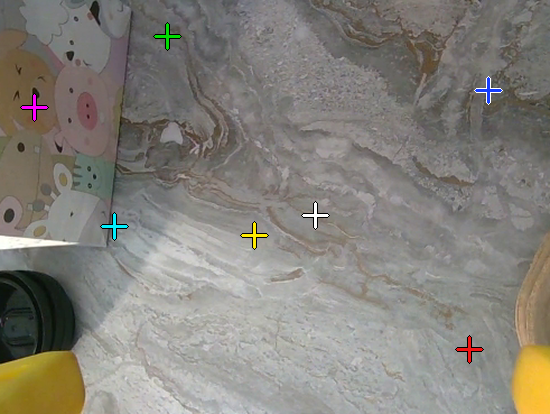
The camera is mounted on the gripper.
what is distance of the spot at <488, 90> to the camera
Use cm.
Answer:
~26.5 cm.
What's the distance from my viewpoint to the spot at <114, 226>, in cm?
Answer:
~36.0 cm.
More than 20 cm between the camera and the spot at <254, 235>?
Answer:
Yes.
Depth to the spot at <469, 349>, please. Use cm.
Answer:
~24.8 cm.
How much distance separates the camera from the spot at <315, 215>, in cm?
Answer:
~29.6 cm.
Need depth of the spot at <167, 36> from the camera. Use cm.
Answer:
~37.0 cm.
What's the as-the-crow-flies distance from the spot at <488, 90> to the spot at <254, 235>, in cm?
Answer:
~18.0 cm.
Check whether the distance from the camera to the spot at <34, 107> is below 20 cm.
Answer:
No.
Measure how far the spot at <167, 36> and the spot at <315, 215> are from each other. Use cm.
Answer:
~20.4 cm.
